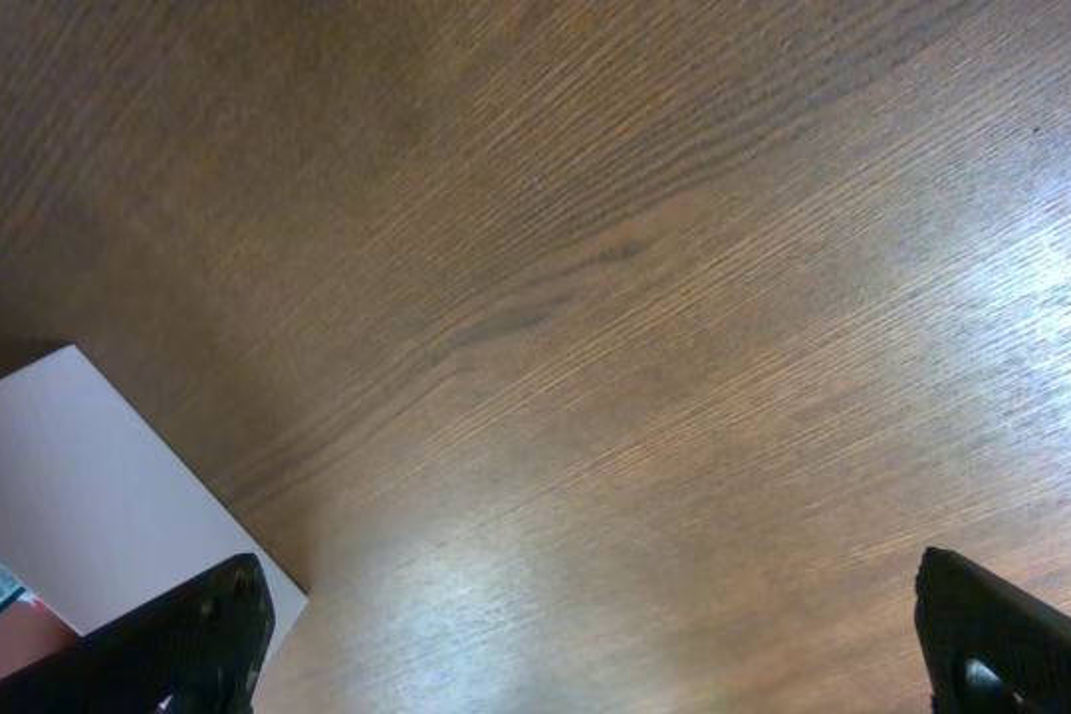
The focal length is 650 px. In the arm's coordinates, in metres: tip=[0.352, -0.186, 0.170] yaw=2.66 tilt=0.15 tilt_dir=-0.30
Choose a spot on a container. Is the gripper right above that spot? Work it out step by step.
Container: at (68, 476)
Where the gripper would land: (645, 245)
Error right in the image ~ -0.259 m
Error up in the image ~ -0.107 m
Image right, in the arm's axes = (cos(yaw), sin(yaw)) = (cos(2.66), sin(2.66)) = (-0.886, 0.463)
Image up, in the arm's axes = (-sin(yaw), cos(yaw)) = (-0.463, -0.886)
Move = error right * image right + error up * image up = -0.259 * (-0.886, 0.463) + (-0.107) * (-0.463, -0.886) = (0.279, -0.025) m
Target = tip + move = (0.352, -0.186) + (0.279, -0.025) = (0.631, -0.211) m
Distance to move = sqrt(0.279**2 + (-0.025)**2) = 0.280 m
Lined up (within 0.02 m)? 0.280 >= 0.02, so no
